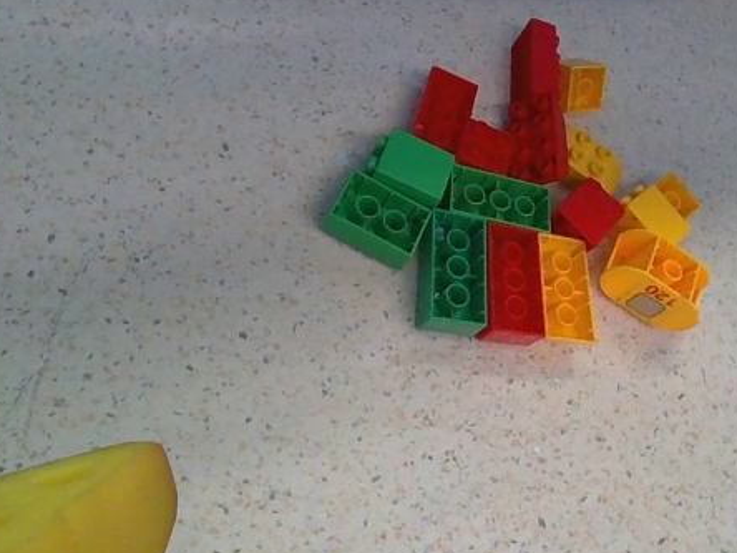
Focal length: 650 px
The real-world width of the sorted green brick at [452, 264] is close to 0.035 m.
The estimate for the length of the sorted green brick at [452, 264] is 0.067 m.
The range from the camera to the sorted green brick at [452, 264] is 0.349 m.
